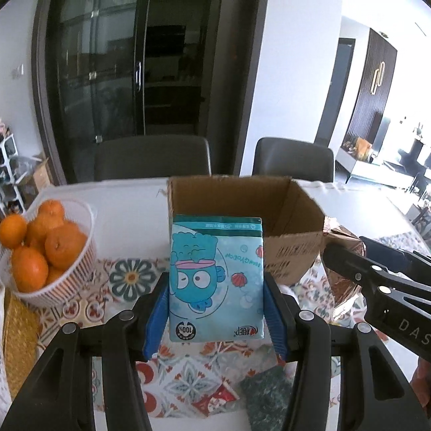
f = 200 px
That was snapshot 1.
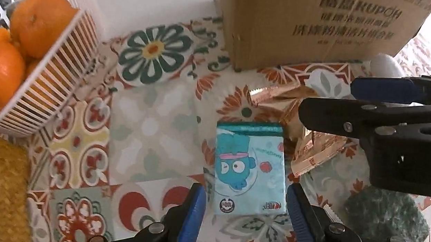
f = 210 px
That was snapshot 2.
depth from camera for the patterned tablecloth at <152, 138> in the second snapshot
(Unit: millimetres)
184 mm or so.
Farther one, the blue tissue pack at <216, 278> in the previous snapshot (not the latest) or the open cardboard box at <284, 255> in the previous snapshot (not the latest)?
The open cardboard box is farther.
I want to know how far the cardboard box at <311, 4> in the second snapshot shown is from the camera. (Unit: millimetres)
Around 138 mm.
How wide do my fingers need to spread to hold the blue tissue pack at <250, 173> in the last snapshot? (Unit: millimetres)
Probably around 52 mm.
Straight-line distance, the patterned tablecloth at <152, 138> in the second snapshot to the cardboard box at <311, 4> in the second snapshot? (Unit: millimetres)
Estimated: 180 mm.
